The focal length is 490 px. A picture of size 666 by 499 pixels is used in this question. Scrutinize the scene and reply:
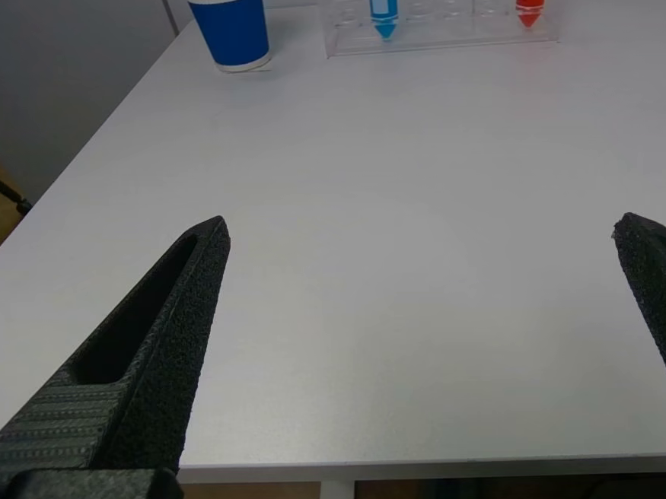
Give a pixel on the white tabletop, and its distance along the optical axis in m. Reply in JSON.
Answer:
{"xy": [394, 278], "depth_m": 0.293}

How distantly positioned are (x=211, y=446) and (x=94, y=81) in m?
0.752

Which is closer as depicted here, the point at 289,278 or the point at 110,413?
the point at 110,413

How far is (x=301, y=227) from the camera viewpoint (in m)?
0.340

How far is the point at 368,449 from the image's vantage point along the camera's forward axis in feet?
0.724

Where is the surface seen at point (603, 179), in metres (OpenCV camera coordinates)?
(0.191, -0.050, 0.325)

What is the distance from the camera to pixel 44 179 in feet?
3.267

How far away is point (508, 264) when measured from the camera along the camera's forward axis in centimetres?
28.5

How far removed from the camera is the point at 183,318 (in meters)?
0.097

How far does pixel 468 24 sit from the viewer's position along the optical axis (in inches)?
20.32

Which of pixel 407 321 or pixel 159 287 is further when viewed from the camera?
pixel 407 321

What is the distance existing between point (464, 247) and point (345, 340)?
0.097 metres

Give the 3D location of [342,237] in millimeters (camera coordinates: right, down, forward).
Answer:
(7, -8, 326)

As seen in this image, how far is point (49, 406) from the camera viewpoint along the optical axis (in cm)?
7.6

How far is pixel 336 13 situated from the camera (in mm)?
583

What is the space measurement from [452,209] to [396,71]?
21.3 cm

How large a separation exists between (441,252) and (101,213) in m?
0.258

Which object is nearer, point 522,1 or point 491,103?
point 491,103
